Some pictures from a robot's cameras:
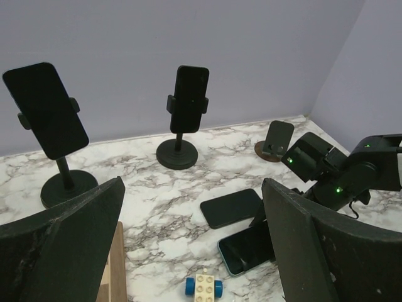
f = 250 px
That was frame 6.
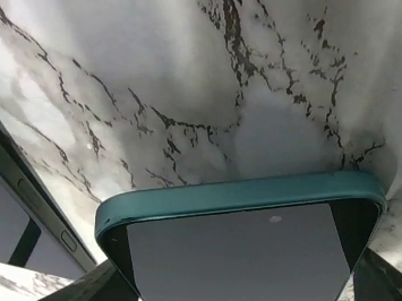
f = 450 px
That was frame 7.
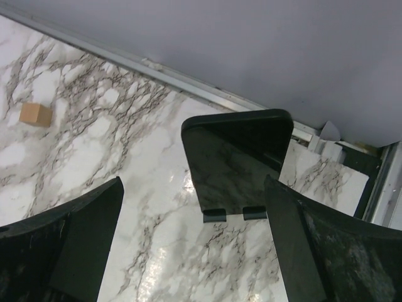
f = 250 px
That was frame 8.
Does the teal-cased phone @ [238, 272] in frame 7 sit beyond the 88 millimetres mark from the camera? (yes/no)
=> Yes
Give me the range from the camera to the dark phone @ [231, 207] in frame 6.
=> It's roughly 559 millimetres from the lens.
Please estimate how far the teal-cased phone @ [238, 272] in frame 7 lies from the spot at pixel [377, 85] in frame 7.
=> It's about 76 millimetres.
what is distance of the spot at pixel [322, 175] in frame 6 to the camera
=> 397 millimetres.
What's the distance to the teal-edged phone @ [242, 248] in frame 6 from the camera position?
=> Estimated at 485 millimetres.
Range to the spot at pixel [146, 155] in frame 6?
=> It's about 656 millimetres away.
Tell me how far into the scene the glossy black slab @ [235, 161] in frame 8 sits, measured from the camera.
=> It's roughly 180 millimetres from the lens.
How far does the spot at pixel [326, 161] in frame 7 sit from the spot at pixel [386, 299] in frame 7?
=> About 36 millimetres, straight-line.
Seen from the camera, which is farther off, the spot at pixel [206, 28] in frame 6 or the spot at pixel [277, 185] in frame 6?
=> The spot at pixel [206, 28] in frame 6 is the farther one.
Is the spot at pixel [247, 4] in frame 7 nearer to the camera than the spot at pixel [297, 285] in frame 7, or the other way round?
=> Should be the spot at pixel [247, 4] in frame 7.
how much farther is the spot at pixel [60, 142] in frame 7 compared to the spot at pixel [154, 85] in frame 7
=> Around 32 millimetres deeper.
